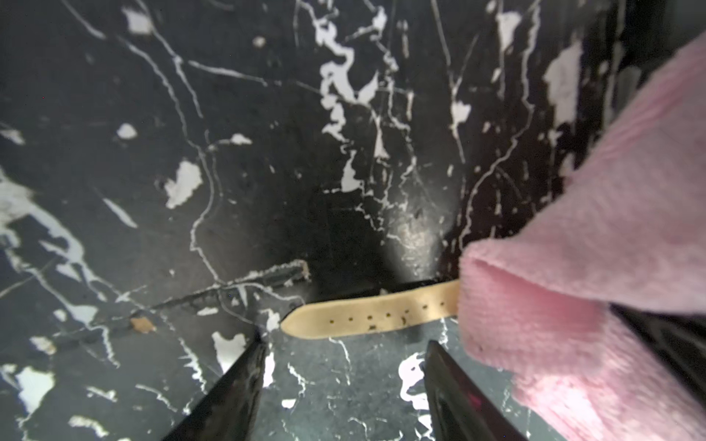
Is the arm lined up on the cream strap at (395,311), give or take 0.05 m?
yes
